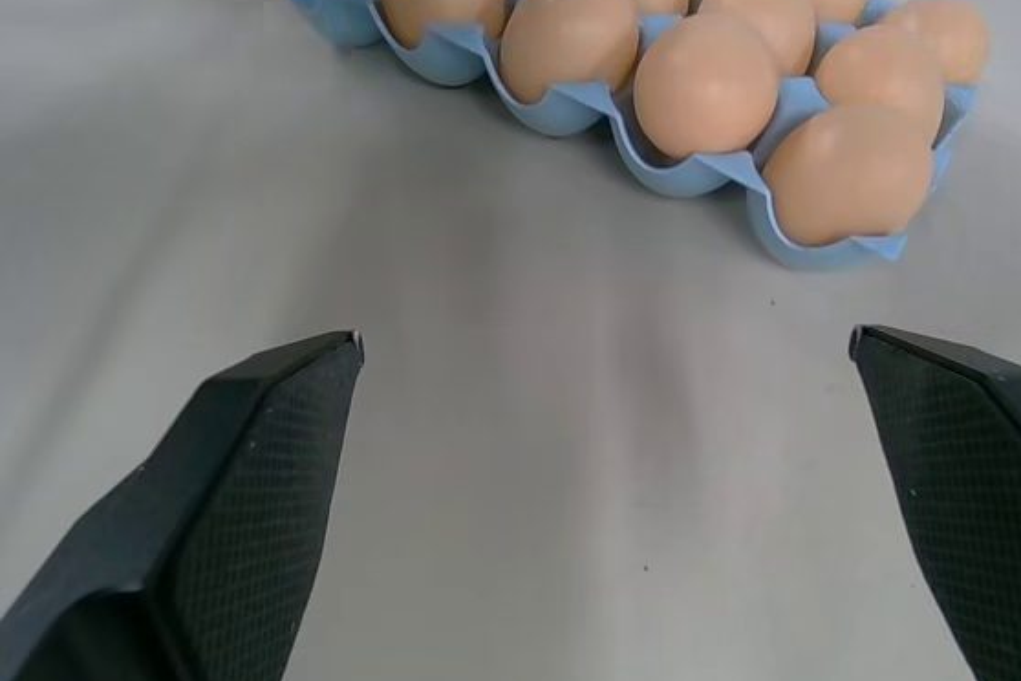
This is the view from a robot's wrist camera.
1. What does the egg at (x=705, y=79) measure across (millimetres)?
42 mm wide.
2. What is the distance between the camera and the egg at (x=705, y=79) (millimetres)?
Depth: 206 mm.
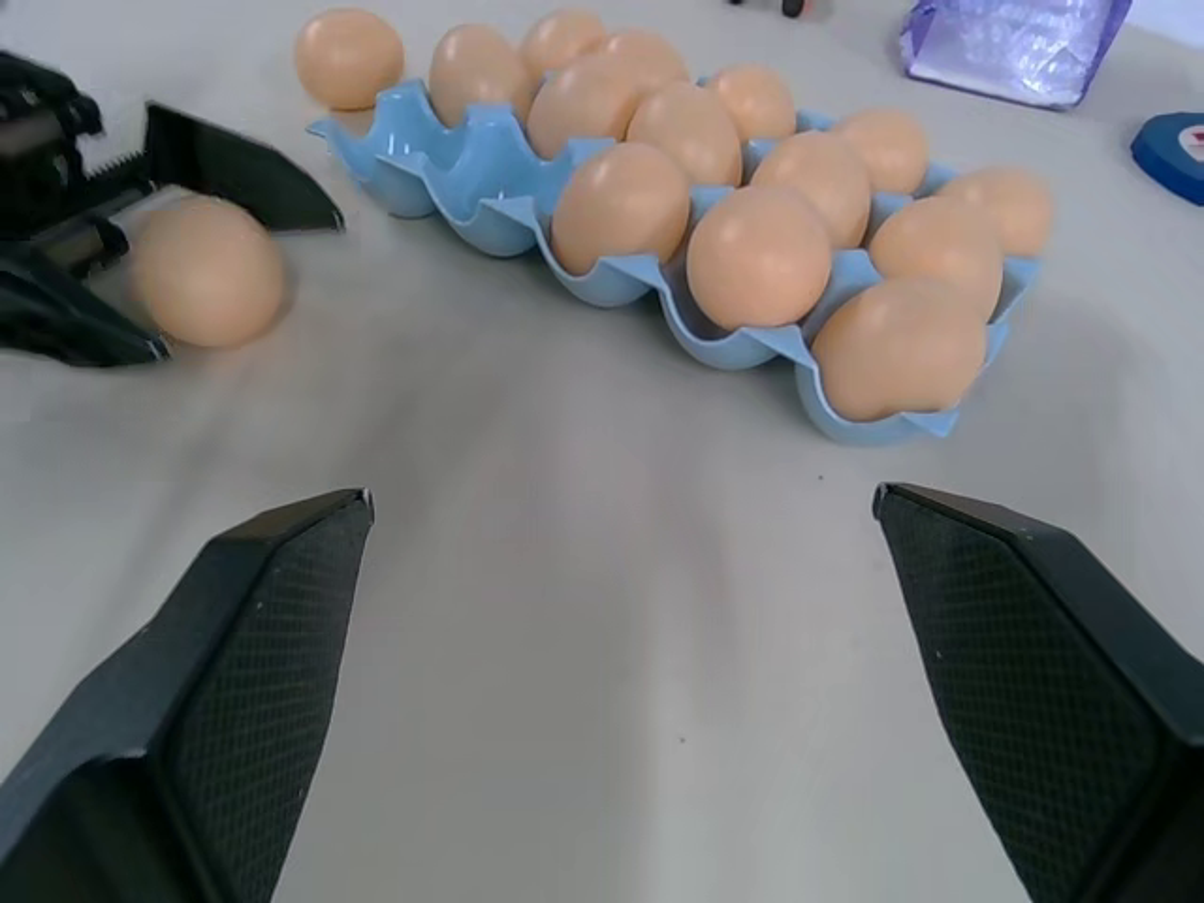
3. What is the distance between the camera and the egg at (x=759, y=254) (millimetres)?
Depth: 211 mm.
